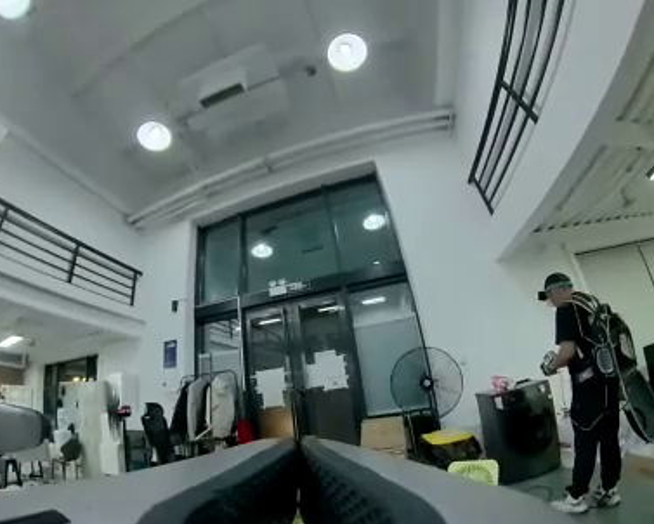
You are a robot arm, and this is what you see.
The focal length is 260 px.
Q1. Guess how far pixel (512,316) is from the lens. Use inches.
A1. 127.8 inches

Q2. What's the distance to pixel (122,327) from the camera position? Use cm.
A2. 394.1 centimeters

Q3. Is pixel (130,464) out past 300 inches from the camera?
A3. No

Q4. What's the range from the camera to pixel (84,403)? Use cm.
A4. 345.3 centimeters

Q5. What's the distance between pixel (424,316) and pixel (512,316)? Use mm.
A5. 1264 millimeters

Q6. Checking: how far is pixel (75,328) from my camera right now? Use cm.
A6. 351.5 centimeters

